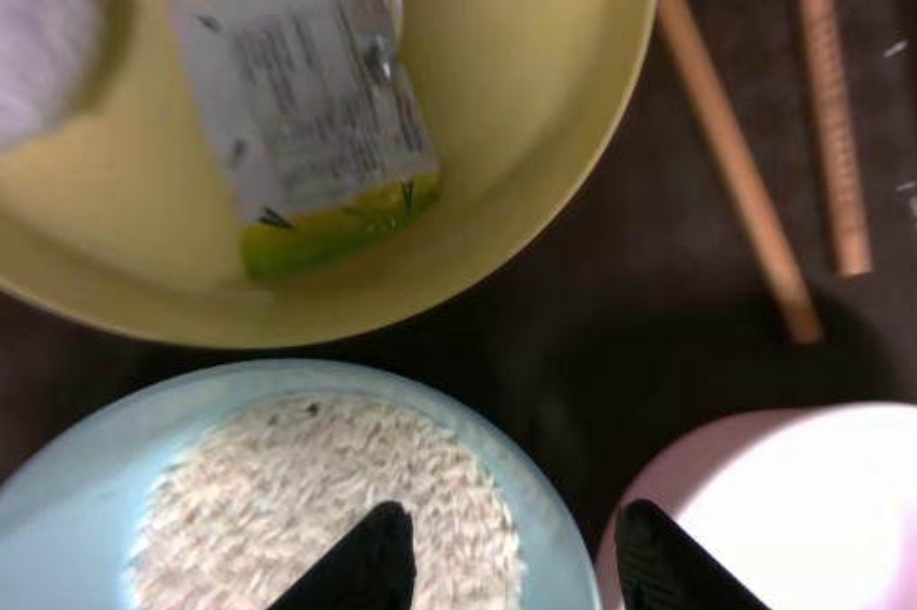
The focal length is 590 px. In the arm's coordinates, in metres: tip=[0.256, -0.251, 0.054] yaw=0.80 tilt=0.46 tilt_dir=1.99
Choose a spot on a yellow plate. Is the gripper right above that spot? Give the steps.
Yellow plate: at (85, 217)
Where the gripper would land: (467, 452)
Gap right in the image ≈ -0.088 m
Gap up in the image ≈ 0.056 m
Image right, in the arm's axes = (cos(yaw), sin(yaw)) = (cos(0.80), sin(0.80)) = (0.697, 0.717)
Image up, in the arm's axes = (-sin(yaw), cos(yaw)) = (-0.717, 0.697)
Move = gap right * image right + gap up * image up = -0.088 * (0.697, 0.717) + 0.056 * (-0.717, 0.697) = (-0.101, -0.024) m
New position = tip + move = (0.256, -0.251) + (-0.101, -0.024) = (0.155, -0.275) m
Length of the move = sqrt((-0.101)^2 + (-0.024)^2) = 0.104 m
Lined up (within 0.02 m)? 0.104 >= 0.02, so no
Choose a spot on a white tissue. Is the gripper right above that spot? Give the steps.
White tissue: at (9, 46)
Where the gripper would land: (467, 452)
Gap right in the image ≈ -0.093 m
Gap up in the image ≈ 0.088 m
Image right, in the arm's axes = (cos(yaw), sin(yaw)) = (cos(0.80), sin(0.80)) = (0.697, 0.717)
Image up, in the arm's axes = (-sin(yaw), cos(yaw)) = (-0.717, 0.697)
Move = gap right * image right + gap up * image up = -0.093 * (0.697, 0.717) + 0.088 * (-0.717, 0.697) = (-0.128, -0.005) m
New position = tip + move = (0.256, -0.251) + (-0.128, -0.005) = (0.128, -0.256) m
Length of the move = sqrt((-0.128)^2 + (-0.005)^2) = 0.128 m
Lined up (within 0.02 m)? 0.128 >= 0.02, so no
